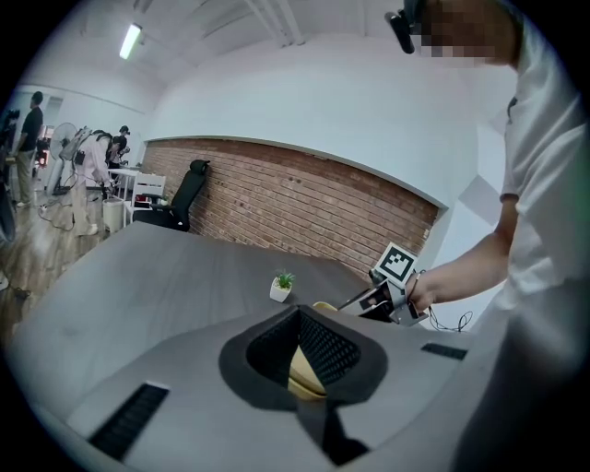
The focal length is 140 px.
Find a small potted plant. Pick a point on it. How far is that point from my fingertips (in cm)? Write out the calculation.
Where the fingertips would meet: at (304, 301), depth ≈ 11.0 cm
Small potted plant: at (281, 286), depth ≈ 36.8 cm
Forward = object depth - fingertip depth = 36.8 - 11.0 = 25.8 cm
Right of the fingertips ≈ -4.5 cm
Down from the fingertips ≈ 8.1 cm
Total distance = √(forward² + right² + down²) = √(25.8² + (-4.5)² + 8.1²) = 27.4 cm
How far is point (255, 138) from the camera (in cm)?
99.1
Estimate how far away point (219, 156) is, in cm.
129.4
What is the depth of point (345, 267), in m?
0.871
